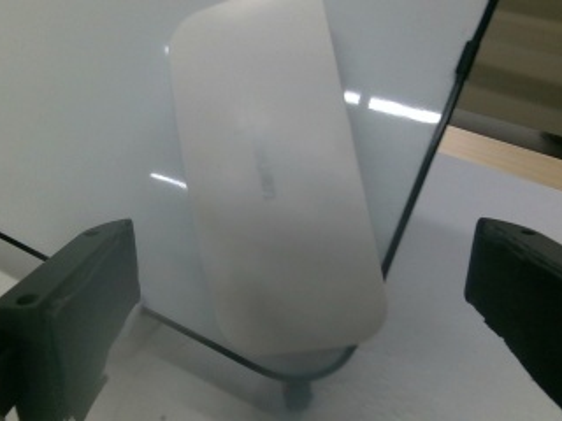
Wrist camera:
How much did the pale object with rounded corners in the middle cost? Can't tell from a photo.
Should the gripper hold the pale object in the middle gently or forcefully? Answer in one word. Gently
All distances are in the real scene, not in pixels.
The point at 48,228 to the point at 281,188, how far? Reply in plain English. Somewhere around 0.122 meters.
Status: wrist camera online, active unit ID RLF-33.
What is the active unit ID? The active unit ID is RLF-33.
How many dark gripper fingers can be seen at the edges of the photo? There are two dark gripper fingers.
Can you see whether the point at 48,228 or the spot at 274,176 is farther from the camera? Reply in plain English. The point at 48,228 is further.
